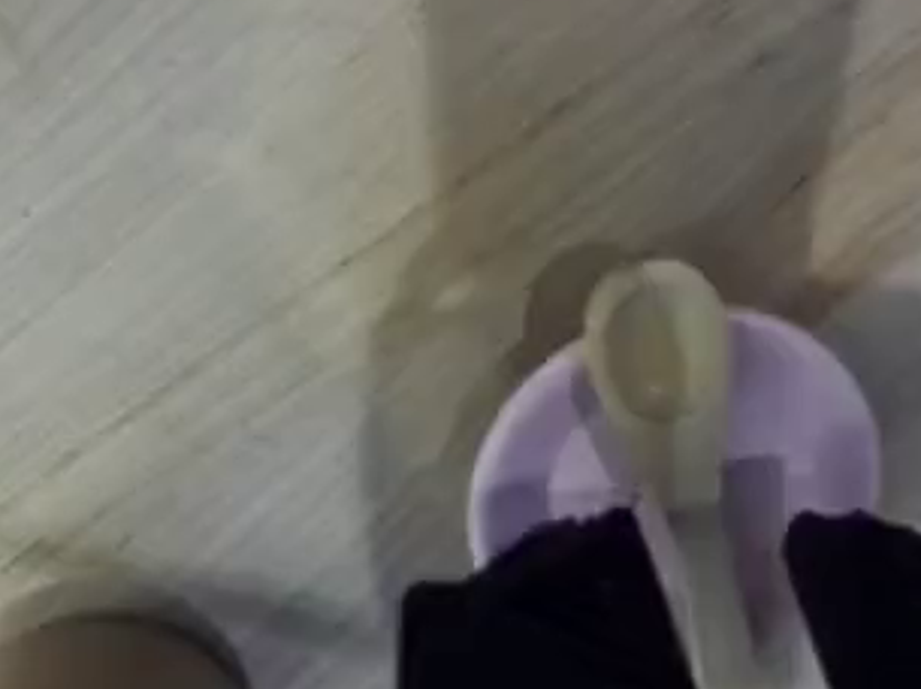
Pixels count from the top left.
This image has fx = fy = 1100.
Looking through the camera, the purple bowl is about 21 cm away.
